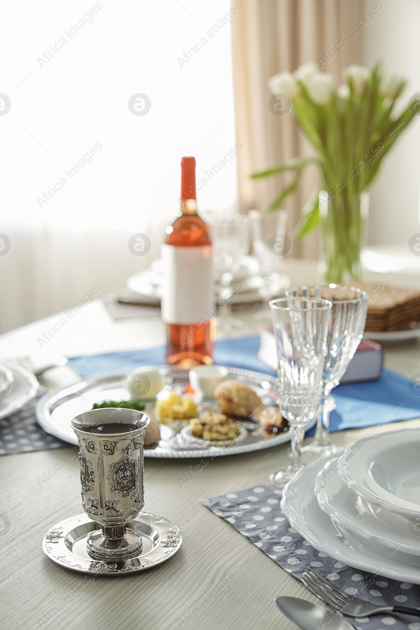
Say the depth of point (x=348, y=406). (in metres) approx. 1.21 metres
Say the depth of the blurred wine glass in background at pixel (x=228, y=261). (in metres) approx. 1.53 metres
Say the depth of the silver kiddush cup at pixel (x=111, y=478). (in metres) approx. 0.88 metres
